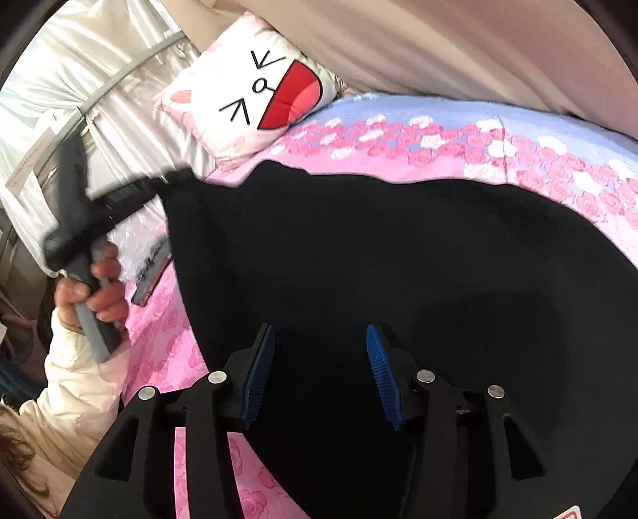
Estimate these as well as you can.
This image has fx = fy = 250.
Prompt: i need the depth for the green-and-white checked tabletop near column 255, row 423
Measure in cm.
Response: I can't find the green-and-white checked tabletop in this picture.

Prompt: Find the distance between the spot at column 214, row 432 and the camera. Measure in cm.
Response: 5.0 cm

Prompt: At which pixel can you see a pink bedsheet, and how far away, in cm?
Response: column 159, row 331, 27.2 cm

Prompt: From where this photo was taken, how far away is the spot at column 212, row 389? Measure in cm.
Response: 6.7 cm

